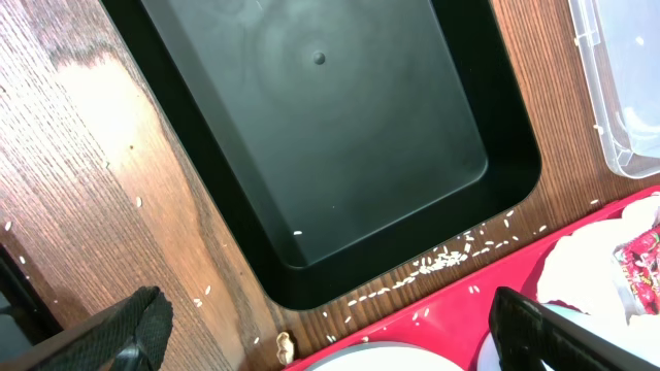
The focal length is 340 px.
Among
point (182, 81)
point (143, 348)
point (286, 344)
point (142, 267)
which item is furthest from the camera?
point (286, 344)

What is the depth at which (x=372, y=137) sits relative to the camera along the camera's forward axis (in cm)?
22.8

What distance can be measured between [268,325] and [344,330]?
0.057m

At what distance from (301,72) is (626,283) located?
0.293m

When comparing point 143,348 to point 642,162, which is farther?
point 642,162

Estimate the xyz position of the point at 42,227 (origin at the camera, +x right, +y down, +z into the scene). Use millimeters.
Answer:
(-184, 26, 212)

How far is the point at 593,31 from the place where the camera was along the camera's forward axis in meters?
0.237

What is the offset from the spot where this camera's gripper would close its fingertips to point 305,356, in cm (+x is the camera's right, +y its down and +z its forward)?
(-1.8, 9.5, 15.7)

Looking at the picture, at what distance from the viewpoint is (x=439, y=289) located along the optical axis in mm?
257

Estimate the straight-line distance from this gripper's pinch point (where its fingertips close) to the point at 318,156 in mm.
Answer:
141

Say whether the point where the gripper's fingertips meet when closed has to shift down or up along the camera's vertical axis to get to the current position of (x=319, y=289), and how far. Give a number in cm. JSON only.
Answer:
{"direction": "down", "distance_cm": 3.2}

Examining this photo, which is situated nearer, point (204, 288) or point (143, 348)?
point (143, 348)

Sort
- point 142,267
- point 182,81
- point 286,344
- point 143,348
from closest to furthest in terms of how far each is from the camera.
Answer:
point 143,348
point 182,81
point 142,267
point 286,344

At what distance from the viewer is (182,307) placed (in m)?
0.233

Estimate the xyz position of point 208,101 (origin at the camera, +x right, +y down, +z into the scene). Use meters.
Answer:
(-0.076, -0.053, 0.210)

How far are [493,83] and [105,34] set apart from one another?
23.8 cm

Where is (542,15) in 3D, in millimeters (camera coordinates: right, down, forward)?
(150, -120, 233)

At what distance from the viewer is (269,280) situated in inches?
8.07

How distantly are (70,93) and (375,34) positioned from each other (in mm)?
193

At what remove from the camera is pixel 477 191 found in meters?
0.235

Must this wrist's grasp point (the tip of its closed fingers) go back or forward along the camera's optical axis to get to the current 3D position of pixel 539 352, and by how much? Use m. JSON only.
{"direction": "back", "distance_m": 0.022}

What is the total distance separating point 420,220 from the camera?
233mm

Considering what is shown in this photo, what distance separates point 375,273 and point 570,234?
16.5 centimetres

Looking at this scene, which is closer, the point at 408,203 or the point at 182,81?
the point at 182,81

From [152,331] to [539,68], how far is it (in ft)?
0.914

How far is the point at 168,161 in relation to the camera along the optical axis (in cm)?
21.6

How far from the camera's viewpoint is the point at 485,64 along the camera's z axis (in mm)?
206
